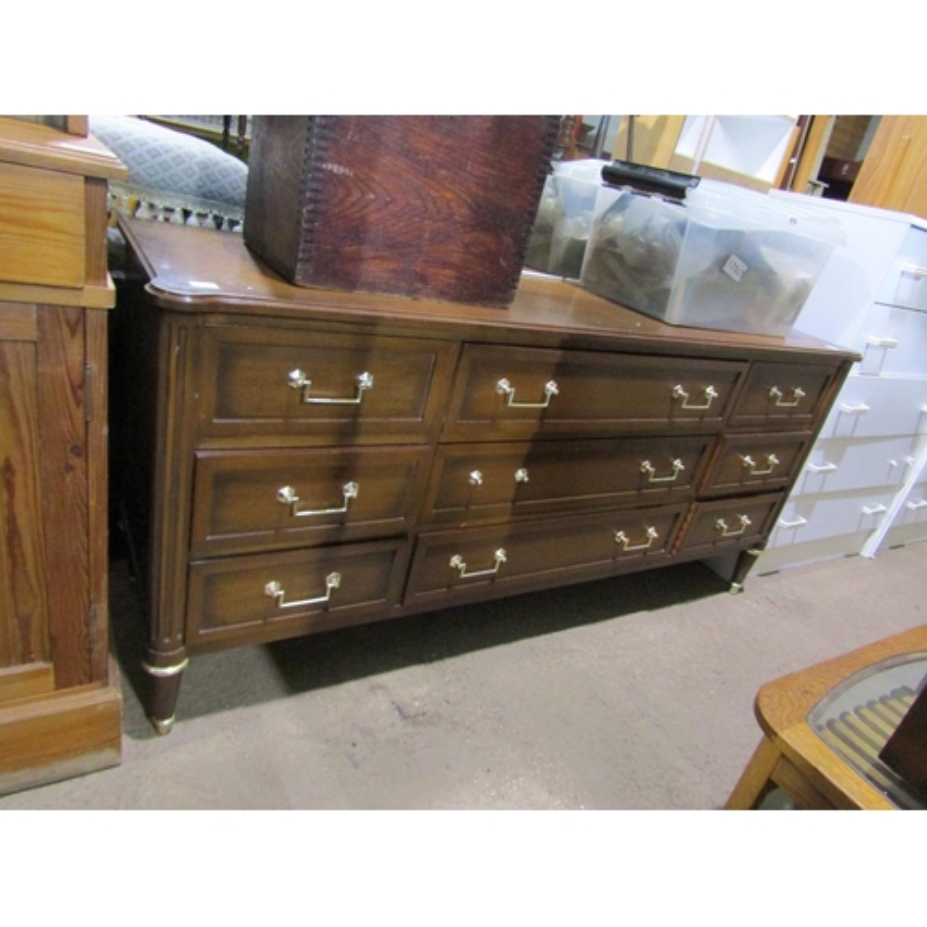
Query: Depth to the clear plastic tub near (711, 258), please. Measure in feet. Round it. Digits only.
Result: 6
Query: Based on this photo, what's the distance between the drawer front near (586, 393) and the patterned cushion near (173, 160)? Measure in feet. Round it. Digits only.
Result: 3
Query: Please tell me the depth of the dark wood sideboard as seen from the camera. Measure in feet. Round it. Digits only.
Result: 5
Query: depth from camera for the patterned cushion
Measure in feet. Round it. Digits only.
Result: 6
